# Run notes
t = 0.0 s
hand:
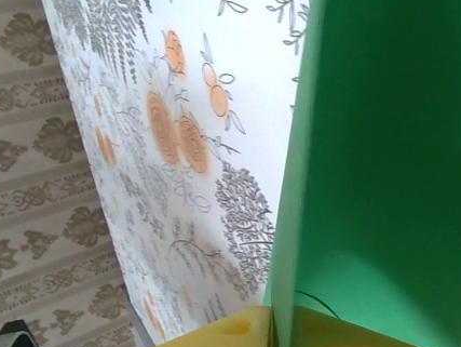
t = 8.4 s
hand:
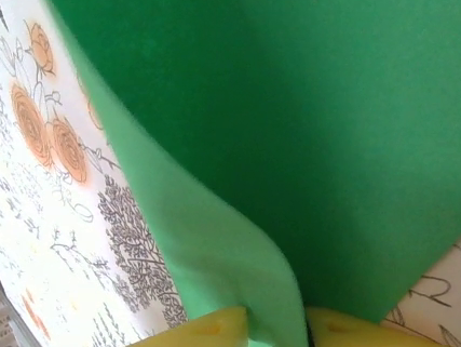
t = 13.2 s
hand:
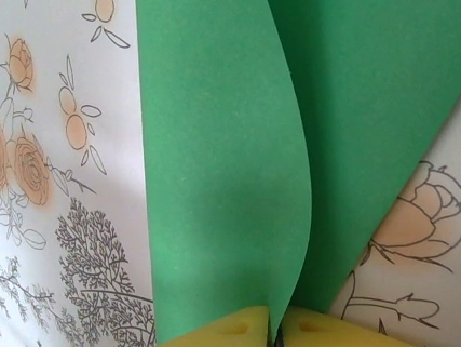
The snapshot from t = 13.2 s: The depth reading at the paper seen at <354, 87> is 6.6 centimetres.
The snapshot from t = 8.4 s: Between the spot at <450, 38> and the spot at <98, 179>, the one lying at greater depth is the spot at <98, 179>.
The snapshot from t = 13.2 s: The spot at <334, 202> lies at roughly 7.5 centimetres from the camera.
